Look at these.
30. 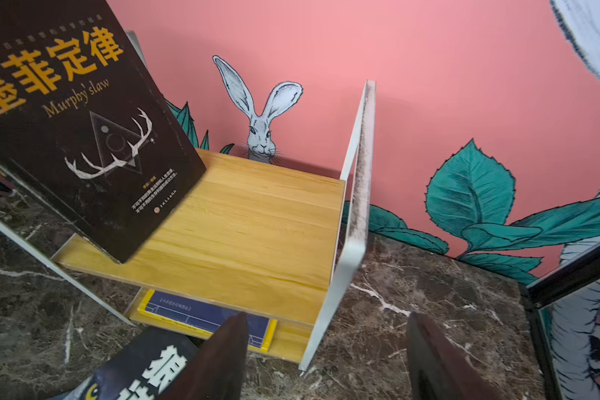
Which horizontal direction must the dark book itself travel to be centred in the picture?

Right.

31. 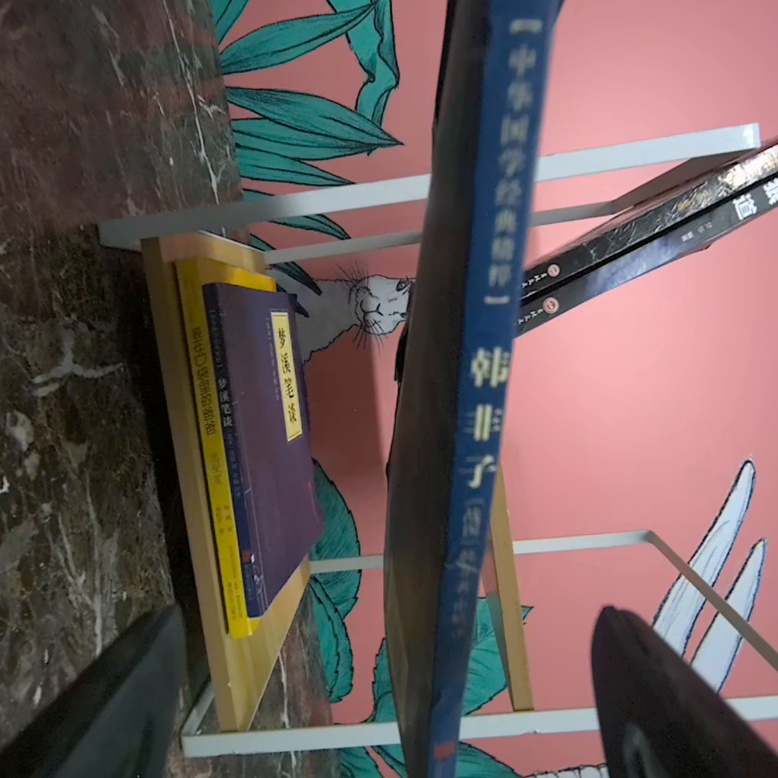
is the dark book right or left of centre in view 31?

Right.

